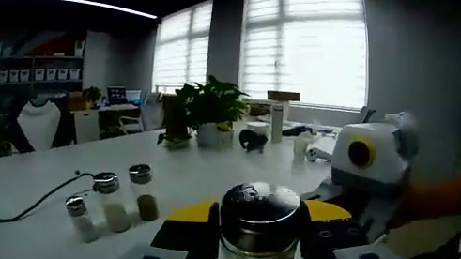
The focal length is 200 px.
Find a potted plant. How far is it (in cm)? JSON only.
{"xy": [213, 105], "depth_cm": 96.7}
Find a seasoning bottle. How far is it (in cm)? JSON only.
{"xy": [105, 180], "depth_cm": 27.4}
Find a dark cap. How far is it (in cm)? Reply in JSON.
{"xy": [259, 211], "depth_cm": 9.1}
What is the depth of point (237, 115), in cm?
104.0
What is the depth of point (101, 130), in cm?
277.4
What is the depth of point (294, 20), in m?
2.39
